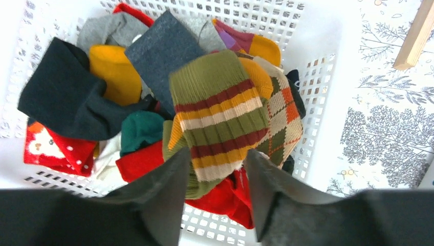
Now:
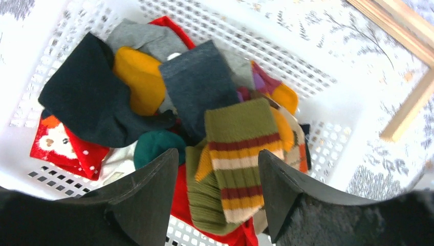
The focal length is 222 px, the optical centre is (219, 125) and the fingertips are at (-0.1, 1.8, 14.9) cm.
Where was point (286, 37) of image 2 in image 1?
out of view
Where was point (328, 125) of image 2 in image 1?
[315, 62]
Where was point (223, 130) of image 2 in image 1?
[188, 90]
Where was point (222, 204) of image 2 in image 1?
[193, 164]
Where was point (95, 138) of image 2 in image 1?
[75, 132]
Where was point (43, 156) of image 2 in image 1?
[35, 160]
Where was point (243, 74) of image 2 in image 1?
[209, 36]
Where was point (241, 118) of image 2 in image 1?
[206, 73]
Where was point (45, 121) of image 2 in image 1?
[31, 127]
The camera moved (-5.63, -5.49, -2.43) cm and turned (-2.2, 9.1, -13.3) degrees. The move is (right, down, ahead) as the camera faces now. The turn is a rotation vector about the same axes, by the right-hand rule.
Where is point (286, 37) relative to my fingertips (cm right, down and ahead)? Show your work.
Match in image 1: out of view, so can't triangulate
Estimated depth ~ 21.9 cm
Right of the camera = (x - centre x) * depth / focal length = (286 - 219) * 21.9 / 222 = 6.6 cm
Down from the camera = (y - centre y) * depth / focal length = (37 - 125) * 21.9 / 222 = -8.7 cm
From the fingertips = (right, down, depth) - fingertips = (6.6, -8.7, 21.9) - (-0.1, 1.8, 14.9) = (6.7, -10.5, 7.0) cm
Between the fingers? no
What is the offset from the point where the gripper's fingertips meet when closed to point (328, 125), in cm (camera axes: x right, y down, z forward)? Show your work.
Match in image 1: (315, 62)
Lens distortion: small
With the camera's turn undone = (315, 62) rotated by (2.2, -9.1, 13.3) degrees = (289, 75)
Disparity in y = 75 - 125 = -50 px
Pixels from centre = 75 - 125 = -50 px
Depth = (focal length * move down - pixels from centre * move ahead) / disparity = (222 * (-5.49) - (-50) * (-2.43)) / (-50) = (-1218.78 - 121.5) / (-50) = -1340.28 / (-50) = 26.8 cm
Right of the camera = (x - centre x) * depth / focal length = (328 - 219) * 26.8 / 222 = 13.2 cm
Down from the camera = (y - centre y) * depth / focal length = (125 - 125) * 26.8 / 222 = 0.0 cm
From the fingertips = (right, down, depth) - fingertips = (13.2, 0.0, 26.8) - (-0.1, 1.8, 14.9) = (13.3, -1.8, 11.9) cm
Between the fingers? no
